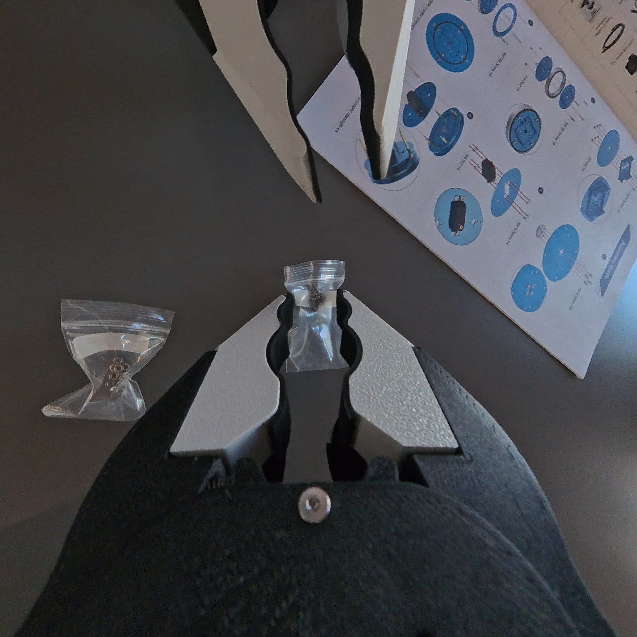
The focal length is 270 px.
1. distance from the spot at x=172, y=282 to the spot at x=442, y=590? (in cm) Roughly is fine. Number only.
15
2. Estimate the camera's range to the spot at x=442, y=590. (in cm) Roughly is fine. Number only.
4
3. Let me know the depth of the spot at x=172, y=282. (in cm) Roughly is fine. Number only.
14
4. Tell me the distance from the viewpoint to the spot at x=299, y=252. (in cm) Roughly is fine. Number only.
16
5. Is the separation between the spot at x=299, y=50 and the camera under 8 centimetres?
Nope.
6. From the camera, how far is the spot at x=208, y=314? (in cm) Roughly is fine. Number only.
15
